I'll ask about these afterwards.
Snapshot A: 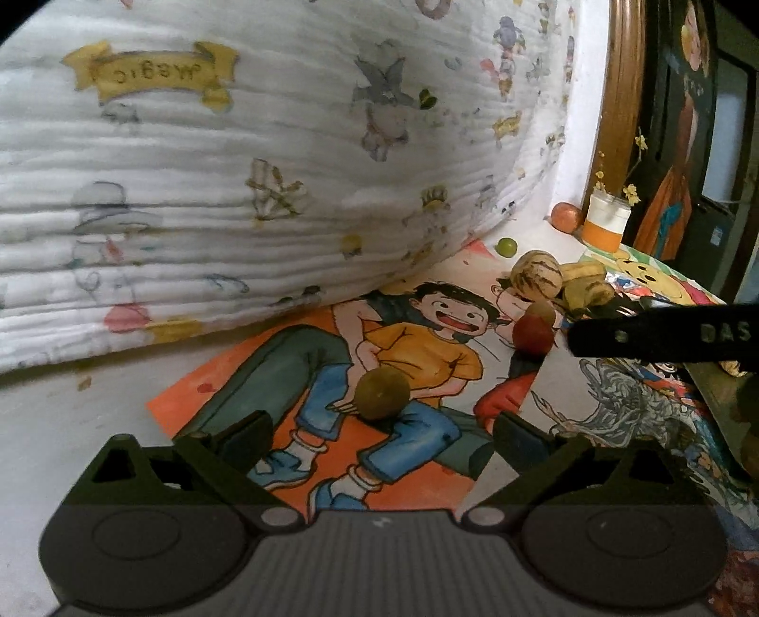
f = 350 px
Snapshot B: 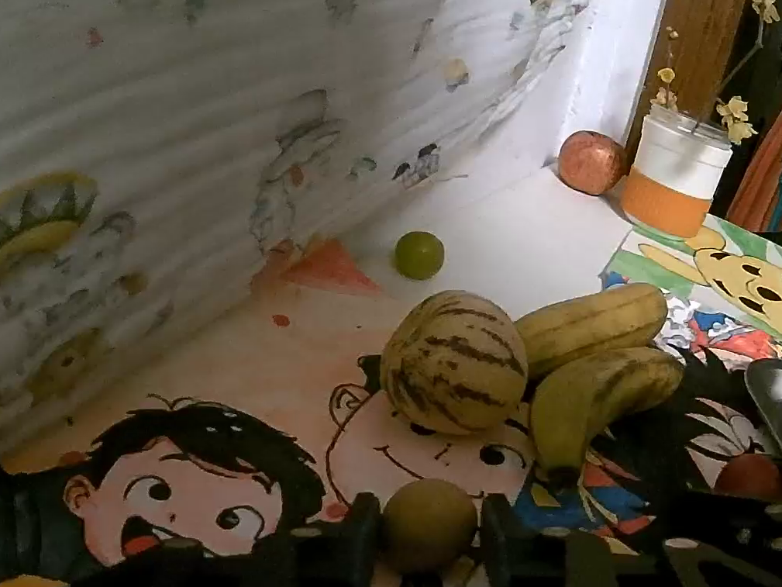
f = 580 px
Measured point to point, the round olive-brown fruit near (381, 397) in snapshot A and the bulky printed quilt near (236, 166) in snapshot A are 0.127 metres apart.
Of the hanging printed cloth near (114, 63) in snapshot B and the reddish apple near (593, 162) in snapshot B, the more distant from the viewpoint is the reddish apple.
